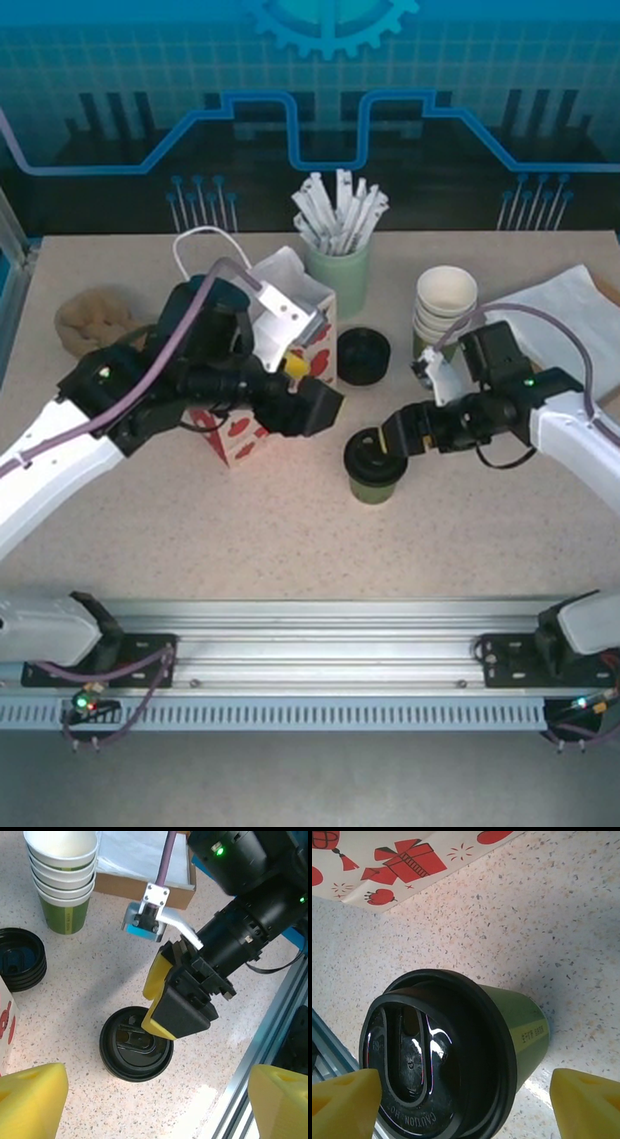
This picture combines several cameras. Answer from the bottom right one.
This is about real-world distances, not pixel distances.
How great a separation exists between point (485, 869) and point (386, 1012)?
0.564 feet

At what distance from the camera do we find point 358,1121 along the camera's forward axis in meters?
0.074

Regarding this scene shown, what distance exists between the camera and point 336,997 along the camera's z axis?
14.66 inches

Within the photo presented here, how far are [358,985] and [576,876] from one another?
0.945ft

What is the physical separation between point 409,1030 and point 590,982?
13.4 centimetres

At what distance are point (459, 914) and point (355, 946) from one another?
17.6 cm

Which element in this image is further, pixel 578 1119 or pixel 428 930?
pixel 428 930

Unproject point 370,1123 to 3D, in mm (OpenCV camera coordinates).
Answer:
(-32, 47, 83)

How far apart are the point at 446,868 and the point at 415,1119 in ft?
0.711

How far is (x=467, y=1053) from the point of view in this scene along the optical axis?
9.5cm

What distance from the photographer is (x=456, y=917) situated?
247mm

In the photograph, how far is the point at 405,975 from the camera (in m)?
0.127

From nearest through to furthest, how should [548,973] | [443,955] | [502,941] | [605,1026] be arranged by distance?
[605,1026], [548,973], [502,941], [443,955]

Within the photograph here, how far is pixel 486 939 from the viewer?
8.97 inches

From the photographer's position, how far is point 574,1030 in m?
0.185

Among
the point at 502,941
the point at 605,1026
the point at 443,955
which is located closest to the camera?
the point at 605,1026

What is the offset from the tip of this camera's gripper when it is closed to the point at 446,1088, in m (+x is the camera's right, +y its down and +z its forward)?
(-0.007, 0.006, 0.007)

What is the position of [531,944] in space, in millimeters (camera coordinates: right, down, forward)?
(53, -33, 204)

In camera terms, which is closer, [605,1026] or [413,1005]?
[413,1005]

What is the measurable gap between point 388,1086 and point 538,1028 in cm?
10.1

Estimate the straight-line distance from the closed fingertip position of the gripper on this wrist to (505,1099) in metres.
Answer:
0.018

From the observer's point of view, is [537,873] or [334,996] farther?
[334,996]

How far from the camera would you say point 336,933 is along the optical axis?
1.227 feet

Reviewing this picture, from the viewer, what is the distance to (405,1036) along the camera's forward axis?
0.117 metres

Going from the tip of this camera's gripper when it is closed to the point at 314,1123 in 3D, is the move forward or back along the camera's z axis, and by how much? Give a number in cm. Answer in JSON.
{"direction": "back", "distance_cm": 3.6}

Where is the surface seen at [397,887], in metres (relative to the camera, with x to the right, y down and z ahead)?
(-0.071, -0.101, 0.259)

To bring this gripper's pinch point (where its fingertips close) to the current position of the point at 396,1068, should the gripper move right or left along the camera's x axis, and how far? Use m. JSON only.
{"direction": "left", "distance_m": 0.033}
